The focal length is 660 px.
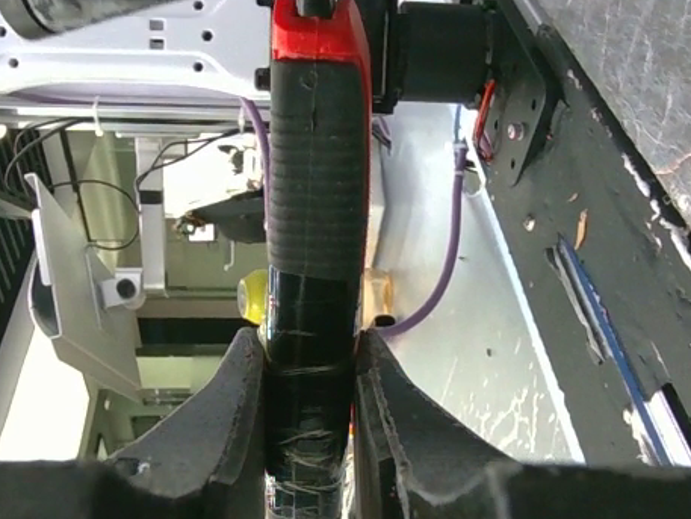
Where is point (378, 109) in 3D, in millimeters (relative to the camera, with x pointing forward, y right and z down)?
(427, 21, -97)

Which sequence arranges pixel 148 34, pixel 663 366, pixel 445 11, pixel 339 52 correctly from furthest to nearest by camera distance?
pixel 445 11, pixel 148 34, pixel 663 366, pixel 339 52

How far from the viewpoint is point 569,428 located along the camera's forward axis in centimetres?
32.5

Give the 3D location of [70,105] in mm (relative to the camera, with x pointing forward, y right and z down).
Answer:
(745, -319, -179)

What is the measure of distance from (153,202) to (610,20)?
637 millimetres

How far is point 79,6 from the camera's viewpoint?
76 millimetres

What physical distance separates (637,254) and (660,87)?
0.222 ft

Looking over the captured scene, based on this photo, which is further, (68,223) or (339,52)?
(68,223)

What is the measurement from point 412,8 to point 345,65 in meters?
0.331

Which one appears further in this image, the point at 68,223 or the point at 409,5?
the point at 68,223

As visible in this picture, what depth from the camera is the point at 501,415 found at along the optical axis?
41.7 cm

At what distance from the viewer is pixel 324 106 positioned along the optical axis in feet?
0.343

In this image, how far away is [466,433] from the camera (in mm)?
88

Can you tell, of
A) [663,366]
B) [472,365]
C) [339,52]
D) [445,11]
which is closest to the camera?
[339,52]

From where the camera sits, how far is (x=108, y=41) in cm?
37.7

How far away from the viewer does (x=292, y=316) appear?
11.5 centimetres

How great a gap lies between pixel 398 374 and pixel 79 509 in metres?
0.083

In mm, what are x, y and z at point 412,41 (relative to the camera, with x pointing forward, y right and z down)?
(403, 40, -133)

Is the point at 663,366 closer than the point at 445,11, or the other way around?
the point at 663,366

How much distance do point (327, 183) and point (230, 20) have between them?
0.306 m

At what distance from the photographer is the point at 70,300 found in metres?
0.675

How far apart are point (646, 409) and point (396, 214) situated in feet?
1.622

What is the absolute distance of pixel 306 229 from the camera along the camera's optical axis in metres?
0.110
